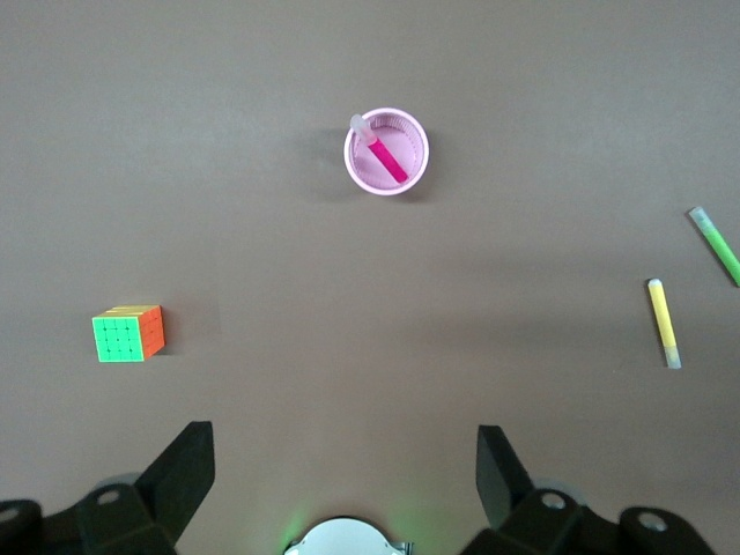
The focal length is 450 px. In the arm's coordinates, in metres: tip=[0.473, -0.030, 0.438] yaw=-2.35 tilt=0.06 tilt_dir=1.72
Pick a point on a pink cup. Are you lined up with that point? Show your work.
Pink cup: at (389, 120)
Where the gripper would land: (377, 283)
Offset right in the picture: about 0.019 m
Offset up in the picture: about 0.196 m
Picture right, in the arm's axes = (cos(yaw), sin(yaw)) = (cos(-2.35), sin(-2.35)) = (-0.703, -0.711)
Picture up, in the arm's axes = (-sin(yaw), cos(yaw)) = (0.711, -0.703)
Move = offset right * picture right + offset up * picture up = 0.019 * (-0.703, -0.711) + 0.196 * (0.711, -0.703) = (0.126, -0.151) m
New position = tip + move = (0.473, -0.030) + (0.126, -0.151) = (0.599, -0.181) m
Distance to move = sqrt(0.126^2 + (-0.151)^2) = 0.197 m
Lined up (within 0.02 m)? 0.197 >= 0.02, so no
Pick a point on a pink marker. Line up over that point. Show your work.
Pink marker: at (361, 126)
Where the gripper would land: (377, 283)
Offset right in the picture: about -0.009 m
Offset up in the picture: about 0.179 m
Picture right, in the arm's axes = (cos(yaw), sin(yaw)) = (cos(-2.35), sin(-2.35)) = (-0.703, -0.711)
Picture up, in the arm's axes = (-sin(yaw), cos(yaw)) = (0.711, -0.703)
Move = offset right * picture right + offset up * picture up = -0.009 * (-0.703, -0.711) + 0.179 * (0.711, -0.703) = (0.134, -0.119) m
New position = tip + move = (0.473, -0.030) + (0.134, -0.119) = (0.607, -0.149) m
Distance to move = sqrt(0.134^2 + (-0.119)^2) = 0.179 m
Lined up before moving (within 0.02 m)? 0.179 >= 0.02, so no
